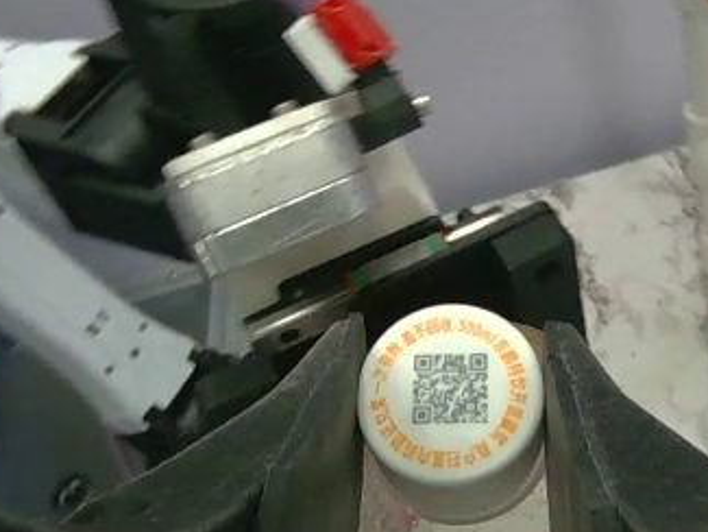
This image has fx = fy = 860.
viewer distance to the surface at 212,491: 8.3 centimeters
the surface at 101,59 distance from lens: 35.5 centimeters
the surface at 101,59 ↔ the surface at 428,376 distance: 27.1 centimeters
